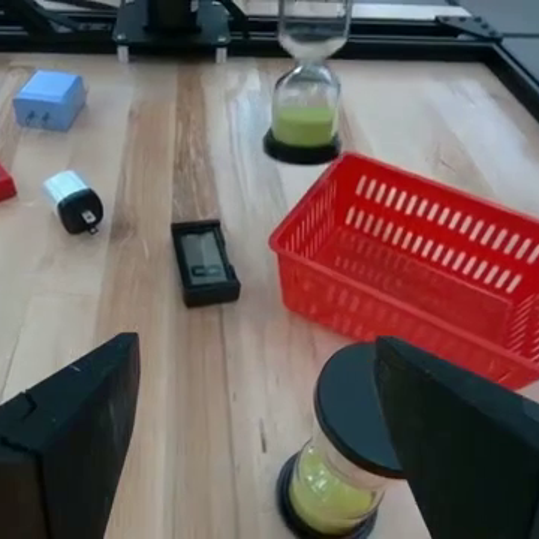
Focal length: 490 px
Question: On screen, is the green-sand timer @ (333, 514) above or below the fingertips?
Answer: Below.

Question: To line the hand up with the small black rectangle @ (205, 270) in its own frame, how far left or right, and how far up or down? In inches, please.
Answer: Left 0.6 inches, down 2.1 inches.

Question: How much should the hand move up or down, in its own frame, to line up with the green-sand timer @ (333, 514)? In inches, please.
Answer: Down 4.0 inches.

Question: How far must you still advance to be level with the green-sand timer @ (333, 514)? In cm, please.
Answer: 5.1 centimeters.

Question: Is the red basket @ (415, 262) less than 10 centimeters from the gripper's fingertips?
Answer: No.

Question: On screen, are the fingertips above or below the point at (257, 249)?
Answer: Below.

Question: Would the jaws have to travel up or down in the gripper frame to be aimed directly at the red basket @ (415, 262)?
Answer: Down.

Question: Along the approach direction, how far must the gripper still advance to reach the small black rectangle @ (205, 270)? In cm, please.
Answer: 19.4 centimeters.

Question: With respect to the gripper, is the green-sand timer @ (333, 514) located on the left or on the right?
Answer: Right.

